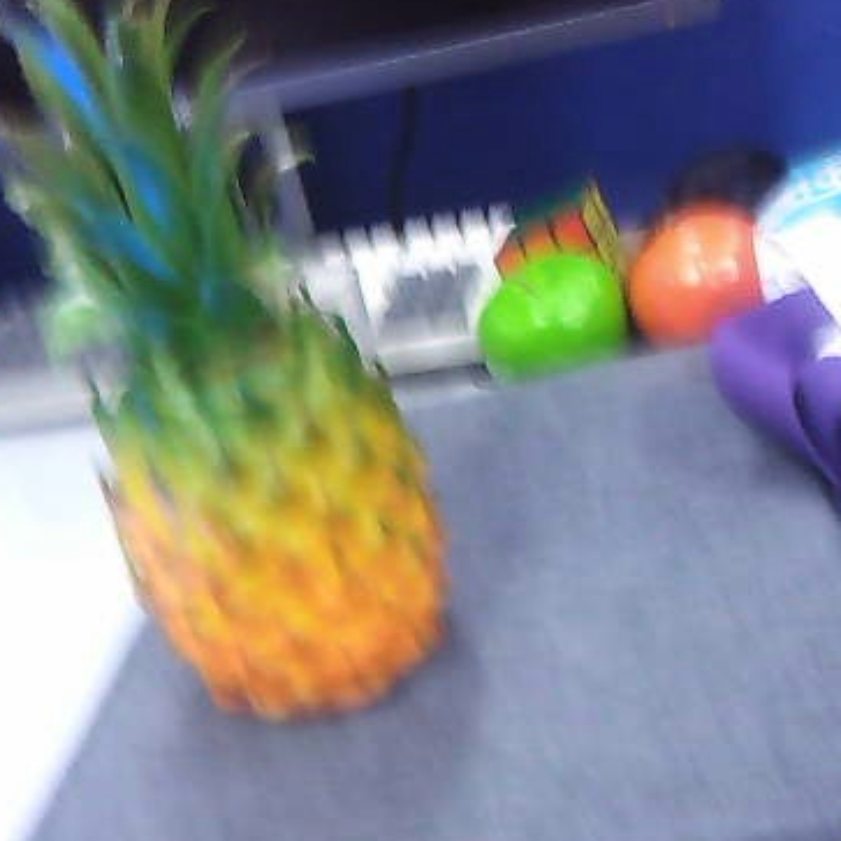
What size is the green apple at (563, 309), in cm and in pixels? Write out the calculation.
True size ≈ 7.4 cm
Edges: (479, 330), (621, 295)
Size in pixels = sqrt((621 - 479)^2 + (330 - 295)^2) = 146 px
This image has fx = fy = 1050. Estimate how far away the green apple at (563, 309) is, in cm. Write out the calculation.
Distance = focal length * true size / size in pixels = 1050 * 7.4 / 146 = 53.2 cm
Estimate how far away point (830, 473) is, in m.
0.36
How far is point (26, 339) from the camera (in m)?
0.74
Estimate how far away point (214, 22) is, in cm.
58.5
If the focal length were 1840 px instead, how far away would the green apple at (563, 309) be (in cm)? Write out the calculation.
Distance = focal length * true size / size in pixels = 1840 * 7.4 / 146 = 93.3 cm
